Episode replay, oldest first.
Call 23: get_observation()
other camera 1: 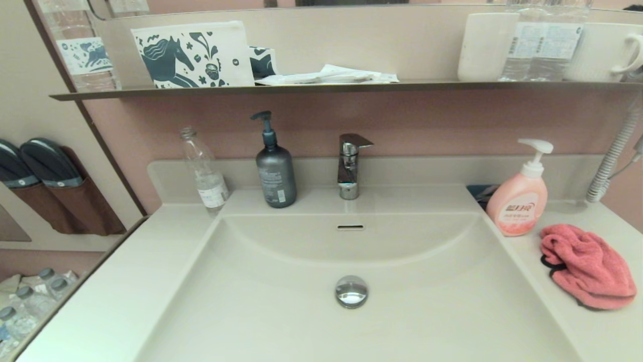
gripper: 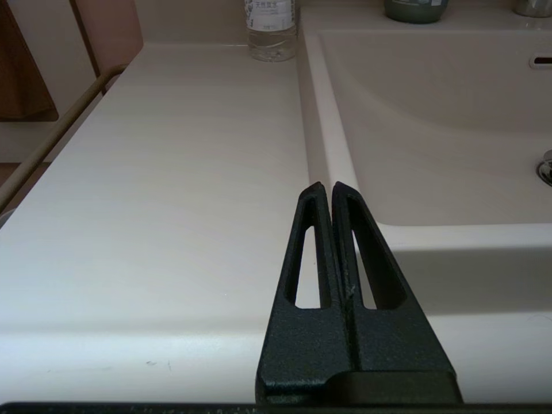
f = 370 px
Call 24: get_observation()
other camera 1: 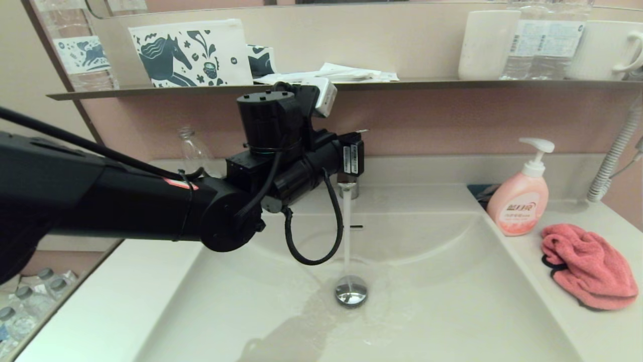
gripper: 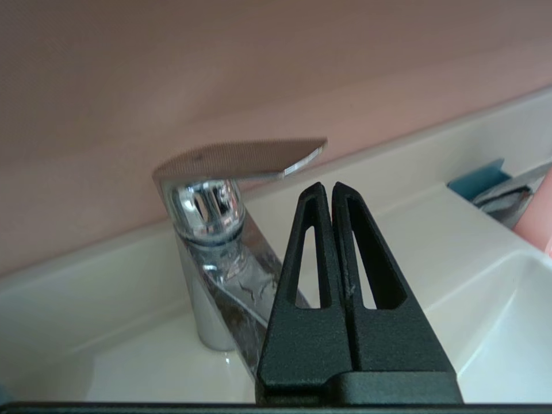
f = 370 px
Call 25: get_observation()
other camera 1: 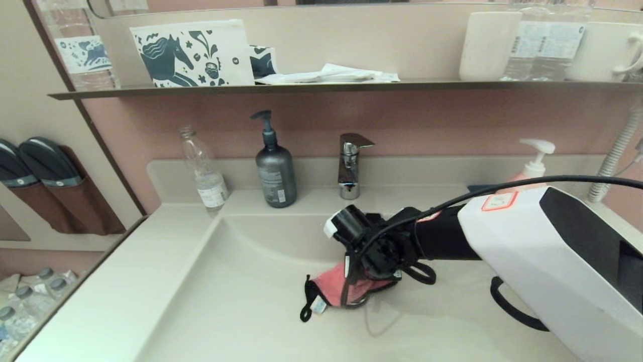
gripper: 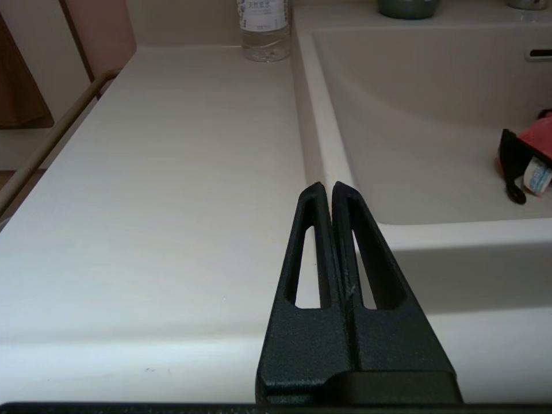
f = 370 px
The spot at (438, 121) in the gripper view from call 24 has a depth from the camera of 399 mm.
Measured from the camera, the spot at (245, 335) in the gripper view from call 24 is 179 mm away.
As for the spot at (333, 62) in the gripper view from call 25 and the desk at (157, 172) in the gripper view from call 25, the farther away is the spot at (333, 62) in the gripper view from call 25.
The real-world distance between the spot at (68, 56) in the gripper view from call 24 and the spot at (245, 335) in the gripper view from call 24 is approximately 174 mm.
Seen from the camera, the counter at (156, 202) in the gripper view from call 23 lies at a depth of 297 mm.
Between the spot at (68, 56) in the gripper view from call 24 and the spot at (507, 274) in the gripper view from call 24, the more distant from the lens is the spot at (507, 274) in the gripper view from call 24.
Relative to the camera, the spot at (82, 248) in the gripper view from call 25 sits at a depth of 265 mm.
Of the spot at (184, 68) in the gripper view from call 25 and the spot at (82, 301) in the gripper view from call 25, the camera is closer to the spot at (82, 301) in the gripper view from call 25.
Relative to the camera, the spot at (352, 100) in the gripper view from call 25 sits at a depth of 444 mm.
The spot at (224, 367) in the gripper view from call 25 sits 194 mm from the camera.
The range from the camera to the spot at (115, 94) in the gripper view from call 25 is 440 mm.
